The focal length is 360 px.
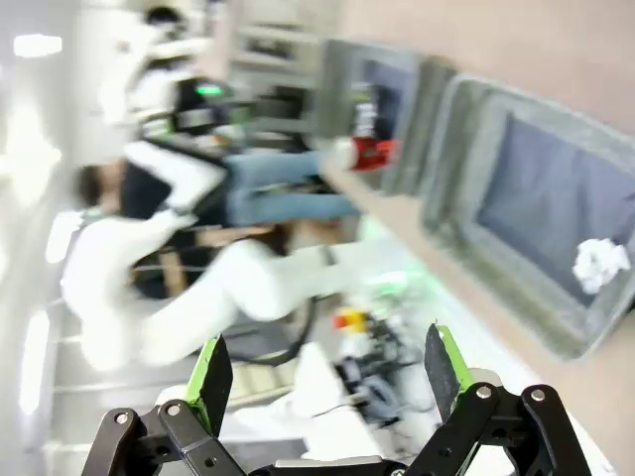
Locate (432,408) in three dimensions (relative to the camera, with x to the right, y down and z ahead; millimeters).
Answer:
(281, 379, 775)

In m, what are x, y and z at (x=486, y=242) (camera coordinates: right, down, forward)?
(0.232, -0.007, 0.452)

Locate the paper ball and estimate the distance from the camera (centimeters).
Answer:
[600, 263], 29.9 centimeters

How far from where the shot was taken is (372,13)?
0.606 meters

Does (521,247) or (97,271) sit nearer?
(521,247)

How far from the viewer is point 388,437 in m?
0.940

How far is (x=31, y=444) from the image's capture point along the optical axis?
1801mm

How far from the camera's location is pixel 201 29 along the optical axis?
81.42 inches

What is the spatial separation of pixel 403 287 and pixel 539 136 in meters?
0.537

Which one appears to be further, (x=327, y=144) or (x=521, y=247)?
(x=327, y=144)

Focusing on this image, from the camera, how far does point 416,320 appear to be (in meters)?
0.824

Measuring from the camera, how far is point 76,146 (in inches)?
173.81

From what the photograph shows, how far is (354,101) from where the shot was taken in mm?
691

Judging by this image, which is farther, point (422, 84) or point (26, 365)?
point (26, 365)

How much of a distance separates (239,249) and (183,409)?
0.680 metres

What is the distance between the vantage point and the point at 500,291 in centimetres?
38.9

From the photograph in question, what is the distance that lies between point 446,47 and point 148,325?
743 mm

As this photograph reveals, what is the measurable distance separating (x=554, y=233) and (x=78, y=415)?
3451mm
